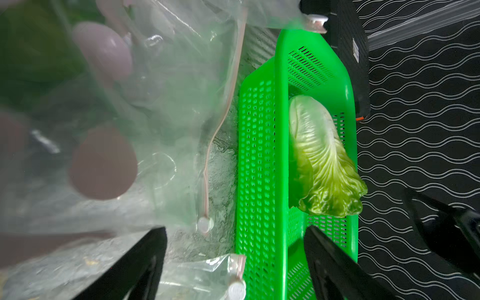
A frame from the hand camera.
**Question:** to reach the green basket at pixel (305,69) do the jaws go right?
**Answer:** yes

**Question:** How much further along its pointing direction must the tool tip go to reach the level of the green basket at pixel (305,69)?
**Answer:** roughly 8.6 inches

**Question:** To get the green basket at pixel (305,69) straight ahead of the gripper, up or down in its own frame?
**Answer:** up

